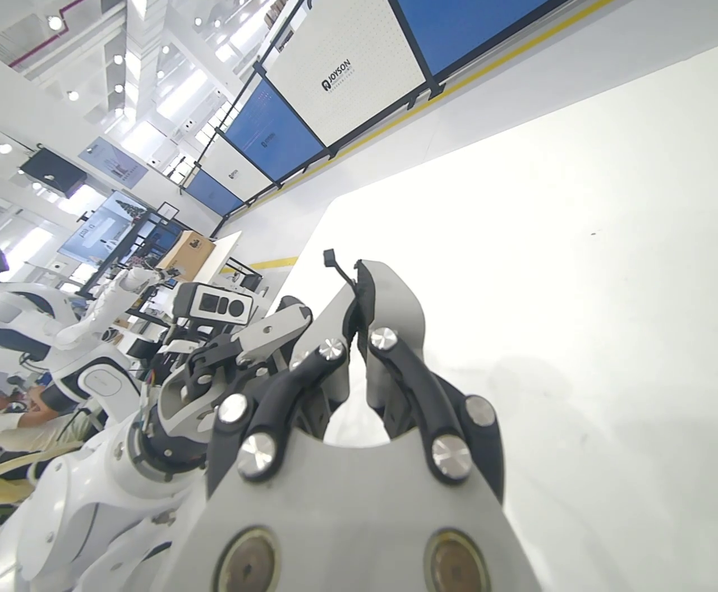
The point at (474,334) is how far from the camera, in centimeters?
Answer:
26.4 cm
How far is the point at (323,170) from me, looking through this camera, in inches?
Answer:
121.0 in
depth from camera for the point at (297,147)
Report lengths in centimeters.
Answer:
316.2 cm
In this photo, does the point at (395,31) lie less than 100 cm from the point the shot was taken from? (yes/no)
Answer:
no
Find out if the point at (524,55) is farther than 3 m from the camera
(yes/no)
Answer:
no
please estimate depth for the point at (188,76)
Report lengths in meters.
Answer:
4.086 m
